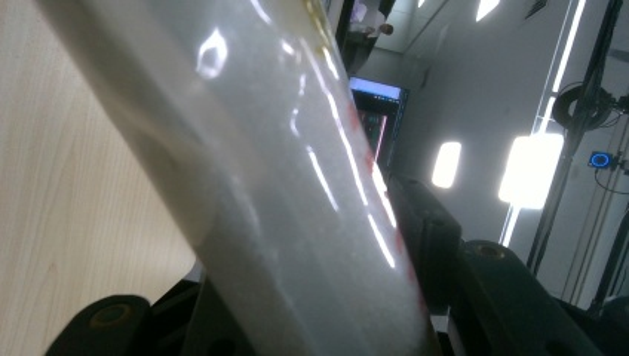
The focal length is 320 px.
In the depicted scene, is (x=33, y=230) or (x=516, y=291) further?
(x=33, y=230)

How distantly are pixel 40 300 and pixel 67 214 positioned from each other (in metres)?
0.073

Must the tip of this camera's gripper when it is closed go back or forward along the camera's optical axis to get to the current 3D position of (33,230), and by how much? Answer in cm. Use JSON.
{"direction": "forward", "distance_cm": 12.3}

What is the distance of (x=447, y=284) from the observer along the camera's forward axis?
7.2 cm

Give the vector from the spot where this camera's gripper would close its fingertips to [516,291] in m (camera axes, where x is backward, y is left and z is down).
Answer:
(0.053, -0.029, 0.015)

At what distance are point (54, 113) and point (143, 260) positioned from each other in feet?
0.793

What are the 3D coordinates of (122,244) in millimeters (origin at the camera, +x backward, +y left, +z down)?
(-356, 212, 74)

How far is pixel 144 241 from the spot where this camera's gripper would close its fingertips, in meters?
0.374

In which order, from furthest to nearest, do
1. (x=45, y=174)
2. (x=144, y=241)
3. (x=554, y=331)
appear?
(x=144, y=241), (x=45, y=174), (x=554, y=331)

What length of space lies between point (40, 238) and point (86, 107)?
106 millimetres

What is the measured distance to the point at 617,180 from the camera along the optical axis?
2.230m

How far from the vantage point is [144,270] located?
0.426 metres

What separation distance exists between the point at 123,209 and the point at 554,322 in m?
0.374

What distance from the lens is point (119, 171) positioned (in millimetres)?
314

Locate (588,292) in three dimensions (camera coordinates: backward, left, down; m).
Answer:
(-2.319, -1.985, 0.835)

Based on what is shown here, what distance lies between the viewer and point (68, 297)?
0.291 metres

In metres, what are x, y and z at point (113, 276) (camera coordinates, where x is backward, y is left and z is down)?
(-0.355, 0.222, 0.110)

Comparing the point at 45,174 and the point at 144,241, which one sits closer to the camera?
the point at 45,174

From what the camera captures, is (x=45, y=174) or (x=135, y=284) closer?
(x=45, y=174)

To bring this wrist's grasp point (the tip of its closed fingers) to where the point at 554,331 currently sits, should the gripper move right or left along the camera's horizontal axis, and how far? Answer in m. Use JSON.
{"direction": "right", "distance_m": 0.030}

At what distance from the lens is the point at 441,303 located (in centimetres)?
7.2

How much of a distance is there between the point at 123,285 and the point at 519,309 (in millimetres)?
432

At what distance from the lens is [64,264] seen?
0.902ft

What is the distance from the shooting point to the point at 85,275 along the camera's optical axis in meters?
0.305

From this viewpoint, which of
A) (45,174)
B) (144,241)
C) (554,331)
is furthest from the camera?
(144,241)

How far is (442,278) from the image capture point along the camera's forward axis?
0.072 m
